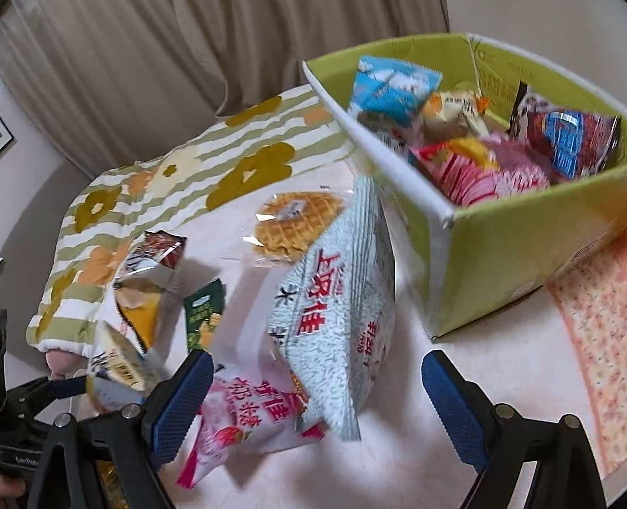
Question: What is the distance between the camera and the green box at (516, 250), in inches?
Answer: 3.6 in

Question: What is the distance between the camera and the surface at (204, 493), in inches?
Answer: 5.6 in

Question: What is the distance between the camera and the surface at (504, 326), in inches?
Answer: 6.1 in

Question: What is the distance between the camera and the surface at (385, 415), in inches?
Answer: 5.9 in

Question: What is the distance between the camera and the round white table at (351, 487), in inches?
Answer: 5.0 in

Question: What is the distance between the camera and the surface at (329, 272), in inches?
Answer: 4.3 in

